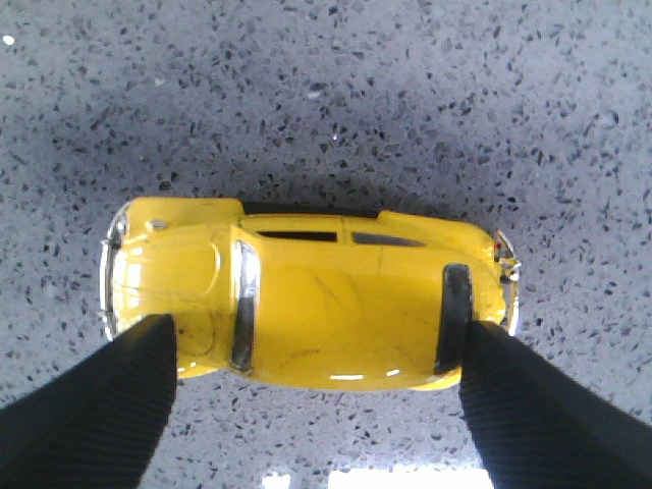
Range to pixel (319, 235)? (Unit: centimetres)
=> 12 centimetres
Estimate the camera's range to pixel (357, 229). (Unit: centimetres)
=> 12 centimetres
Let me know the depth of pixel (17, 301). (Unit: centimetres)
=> 15 centimetres
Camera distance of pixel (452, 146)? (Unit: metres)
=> 0.14 metres
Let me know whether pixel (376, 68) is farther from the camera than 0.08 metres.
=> Yes
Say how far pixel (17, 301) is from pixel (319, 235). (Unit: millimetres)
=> 98 millimetres
